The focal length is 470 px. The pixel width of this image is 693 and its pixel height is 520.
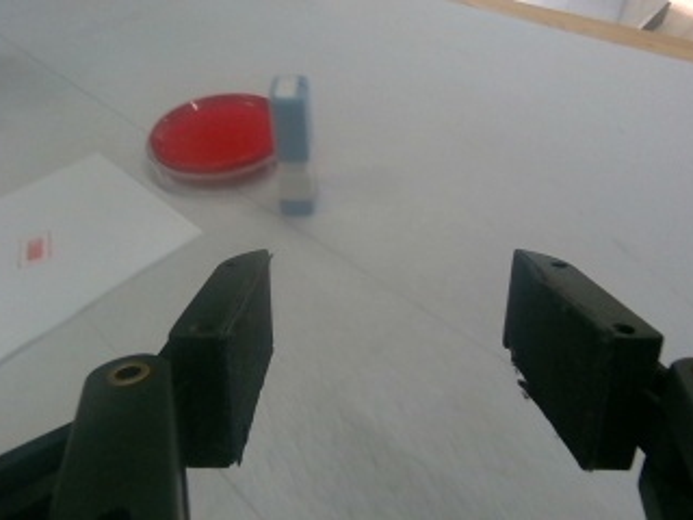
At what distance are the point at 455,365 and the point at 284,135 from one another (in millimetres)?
114

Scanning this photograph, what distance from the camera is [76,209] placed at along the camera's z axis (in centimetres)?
23.6

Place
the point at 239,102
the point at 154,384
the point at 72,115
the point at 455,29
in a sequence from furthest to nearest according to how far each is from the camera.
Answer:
the point at 455,29
the point at 72,115
the point at 239,102
the point at 154,384

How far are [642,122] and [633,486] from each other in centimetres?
21.9

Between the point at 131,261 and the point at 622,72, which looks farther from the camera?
the point at 622,72

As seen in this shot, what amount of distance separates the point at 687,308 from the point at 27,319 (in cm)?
26.2

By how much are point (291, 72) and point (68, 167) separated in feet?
0.524

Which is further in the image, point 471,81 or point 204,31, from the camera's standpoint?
point 204,31

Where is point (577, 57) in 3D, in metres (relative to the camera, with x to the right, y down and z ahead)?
(0.167, -0.146, 0.337)

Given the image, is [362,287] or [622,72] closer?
[362,287]

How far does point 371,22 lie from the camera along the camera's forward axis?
15.59 inches

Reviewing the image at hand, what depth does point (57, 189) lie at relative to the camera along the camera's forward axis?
248 mm

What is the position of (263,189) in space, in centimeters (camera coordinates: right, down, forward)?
(-4.3, -3.6, 24.2)

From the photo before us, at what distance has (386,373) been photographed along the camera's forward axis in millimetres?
167

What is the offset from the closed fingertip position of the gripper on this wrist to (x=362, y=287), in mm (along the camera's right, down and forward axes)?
(-2, 5, 83)

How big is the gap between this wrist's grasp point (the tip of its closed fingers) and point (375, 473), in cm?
6.7

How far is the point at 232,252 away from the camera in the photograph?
211mm

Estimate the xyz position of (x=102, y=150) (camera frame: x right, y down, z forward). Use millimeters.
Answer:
(-142, -64, 273)

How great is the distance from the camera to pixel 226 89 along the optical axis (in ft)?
1.050

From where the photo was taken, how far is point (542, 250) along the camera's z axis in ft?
0.675

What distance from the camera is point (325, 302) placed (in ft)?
0.625

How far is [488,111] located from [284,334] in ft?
0.641

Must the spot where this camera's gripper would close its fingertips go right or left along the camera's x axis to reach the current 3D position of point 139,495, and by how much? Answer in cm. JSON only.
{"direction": "left", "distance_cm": 3.1}

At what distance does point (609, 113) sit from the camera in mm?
281

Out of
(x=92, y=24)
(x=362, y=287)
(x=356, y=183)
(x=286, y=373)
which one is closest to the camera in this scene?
(x=286, y=373)

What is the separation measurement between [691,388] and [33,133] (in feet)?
1.128

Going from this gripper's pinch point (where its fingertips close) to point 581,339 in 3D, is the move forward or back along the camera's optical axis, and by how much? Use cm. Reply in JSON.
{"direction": "back", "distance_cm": 3.8}
